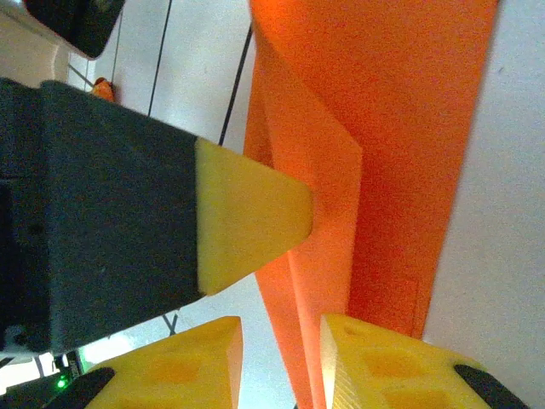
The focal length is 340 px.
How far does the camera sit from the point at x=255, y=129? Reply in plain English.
The distance between the camera and the point at x=255, y=129 comes out to 152mm.
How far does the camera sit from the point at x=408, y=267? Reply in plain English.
The distance between the camera and the point at x=408, y=267 comes out to 99mm.
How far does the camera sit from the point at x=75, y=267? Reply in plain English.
The distance between the camera and the point at x=75, y=267 comes out to 61mm.
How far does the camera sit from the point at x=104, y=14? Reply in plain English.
The distance between the camera and the point at x=104, y=14 comes out to 121mm.
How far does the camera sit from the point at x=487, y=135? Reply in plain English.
The distance between the camera and the point at x=487, y=135 comes out to 83mm.
